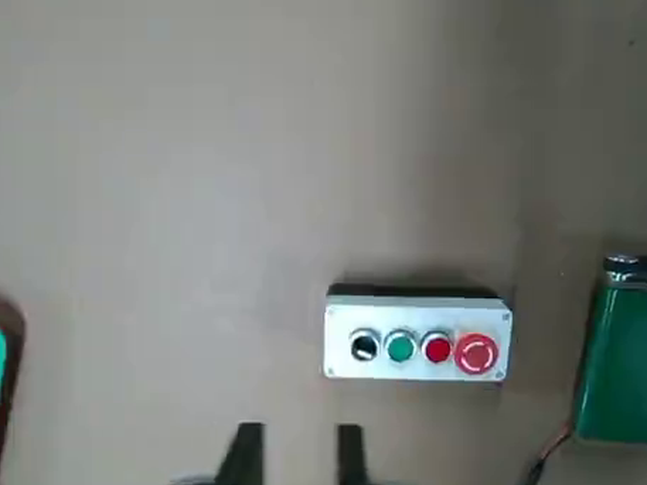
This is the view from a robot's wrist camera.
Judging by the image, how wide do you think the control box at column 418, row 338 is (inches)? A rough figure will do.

around 3 in

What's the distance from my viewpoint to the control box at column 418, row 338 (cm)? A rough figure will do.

around 50 cm

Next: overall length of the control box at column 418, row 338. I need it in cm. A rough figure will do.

around 17 cm

